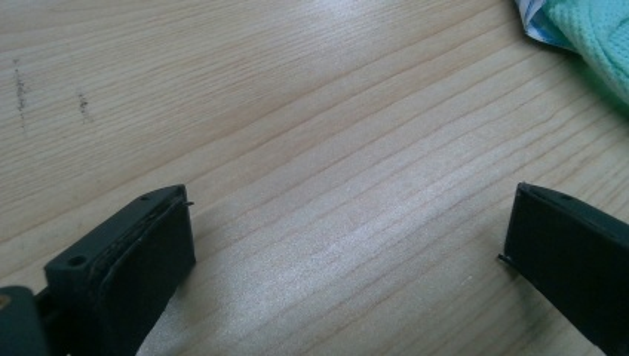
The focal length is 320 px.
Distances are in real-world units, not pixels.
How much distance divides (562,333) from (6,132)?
7.62 inches

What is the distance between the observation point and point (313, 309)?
90mm

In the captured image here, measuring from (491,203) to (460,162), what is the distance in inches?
0.66

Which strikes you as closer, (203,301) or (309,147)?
(203,301)

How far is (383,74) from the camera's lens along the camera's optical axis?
12.8cm

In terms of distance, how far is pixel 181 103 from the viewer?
0.123 meters

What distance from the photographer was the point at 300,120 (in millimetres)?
119

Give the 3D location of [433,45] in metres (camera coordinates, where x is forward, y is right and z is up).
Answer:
(0.135, 0.050, 0.056)

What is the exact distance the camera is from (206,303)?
0.092 meters

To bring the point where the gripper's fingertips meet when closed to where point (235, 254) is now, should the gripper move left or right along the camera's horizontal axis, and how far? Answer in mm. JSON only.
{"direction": "left", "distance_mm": 34}

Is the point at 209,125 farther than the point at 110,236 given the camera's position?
Yes

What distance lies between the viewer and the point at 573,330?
3.43 inches

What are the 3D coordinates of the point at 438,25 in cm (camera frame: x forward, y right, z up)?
(14.0, 5.4, 6.6)

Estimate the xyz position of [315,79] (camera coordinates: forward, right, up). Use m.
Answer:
(0.127, 0.000, 0.039)

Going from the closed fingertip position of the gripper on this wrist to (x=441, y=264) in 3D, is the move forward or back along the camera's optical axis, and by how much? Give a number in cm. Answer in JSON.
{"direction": "back", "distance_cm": 1.8}

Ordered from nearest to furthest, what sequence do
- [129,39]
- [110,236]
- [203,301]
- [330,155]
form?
1. [110,236]
2. [203,301]
3. [330,155]
4. [129,39]

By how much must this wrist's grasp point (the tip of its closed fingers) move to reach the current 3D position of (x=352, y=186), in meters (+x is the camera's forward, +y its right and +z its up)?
(-0.007, 0.003, 0.005)

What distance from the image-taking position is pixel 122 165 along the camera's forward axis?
0.367 feet

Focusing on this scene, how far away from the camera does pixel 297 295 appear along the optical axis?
0.092 m

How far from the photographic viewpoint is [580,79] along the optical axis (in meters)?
0.125

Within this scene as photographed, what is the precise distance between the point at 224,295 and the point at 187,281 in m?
0.012

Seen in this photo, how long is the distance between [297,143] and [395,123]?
3.6 cm

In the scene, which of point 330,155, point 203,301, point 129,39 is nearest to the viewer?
point 203,301

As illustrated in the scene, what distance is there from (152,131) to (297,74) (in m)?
0.059

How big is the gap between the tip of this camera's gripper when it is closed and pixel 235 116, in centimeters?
5.0

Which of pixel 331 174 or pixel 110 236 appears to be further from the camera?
pixel 331 174

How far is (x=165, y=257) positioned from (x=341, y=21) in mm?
120
